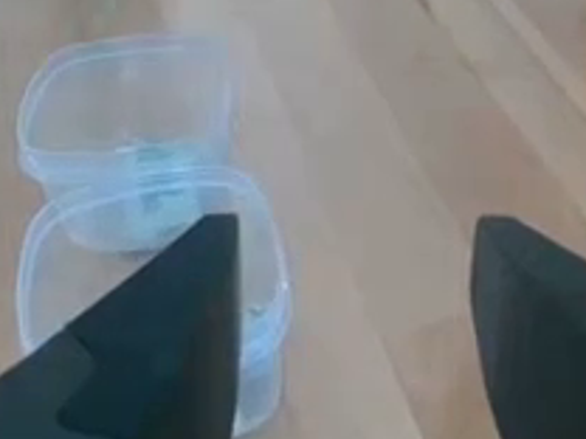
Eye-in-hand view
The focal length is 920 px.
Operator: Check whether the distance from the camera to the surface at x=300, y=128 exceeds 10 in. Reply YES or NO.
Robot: YES
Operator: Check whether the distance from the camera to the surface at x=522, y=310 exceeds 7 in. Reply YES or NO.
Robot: NO
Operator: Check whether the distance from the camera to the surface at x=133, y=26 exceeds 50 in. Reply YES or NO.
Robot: NO
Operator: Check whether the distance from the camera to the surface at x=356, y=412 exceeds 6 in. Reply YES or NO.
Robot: YES
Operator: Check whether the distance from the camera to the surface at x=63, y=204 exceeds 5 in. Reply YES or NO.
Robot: YES
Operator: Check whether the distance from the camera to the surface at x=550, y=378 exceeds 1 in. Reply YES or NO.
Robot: YES
